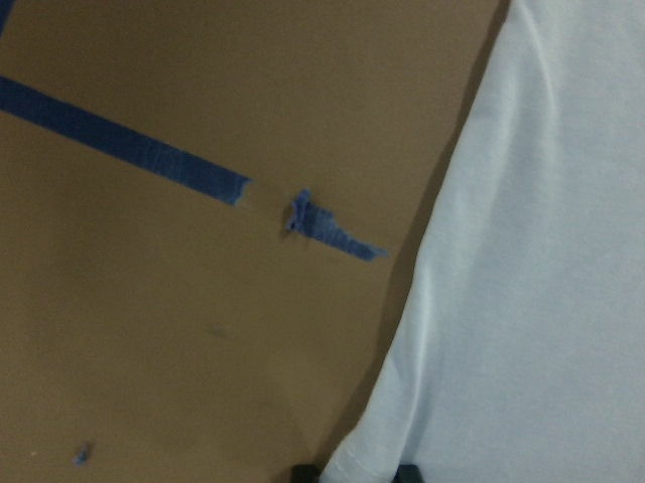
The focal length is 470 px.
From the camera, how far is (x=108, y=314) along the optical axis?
14.9 centimetres

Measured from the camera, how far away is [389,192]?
0.491 feet

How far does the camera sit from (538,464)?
0.153m

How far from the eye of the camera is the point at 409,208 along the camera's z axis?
0.150m

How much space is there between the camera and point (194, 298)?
14.9cm

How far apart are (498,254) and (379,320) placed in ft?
0.144

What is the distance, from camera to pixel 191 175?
0.486 feet

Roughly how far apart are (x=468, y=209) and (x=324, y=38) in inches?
2.79

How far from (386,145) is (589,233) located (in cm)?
7.2

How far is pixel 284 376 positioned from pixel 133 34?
118mm

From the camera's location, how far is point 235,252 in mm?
149

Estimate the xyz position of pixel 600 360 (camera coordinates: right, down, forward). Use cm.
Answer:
(9.1, 3.8, 15.3)

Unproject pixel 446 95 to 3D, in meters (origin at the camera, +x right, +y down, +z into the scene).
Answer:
(0.039, -0.047, 0.149)

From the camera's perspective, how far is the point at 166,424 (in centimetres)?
15.0

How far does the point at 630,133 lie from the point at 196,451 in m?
0.174

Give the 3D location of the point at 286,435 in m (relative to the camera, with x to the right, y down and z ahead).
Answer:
(-0.012, 0.062, 0.151)

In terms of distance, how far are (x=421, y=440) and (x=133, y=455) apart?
0.093 meters

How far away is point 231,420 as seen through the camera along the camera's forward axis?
0.494ft
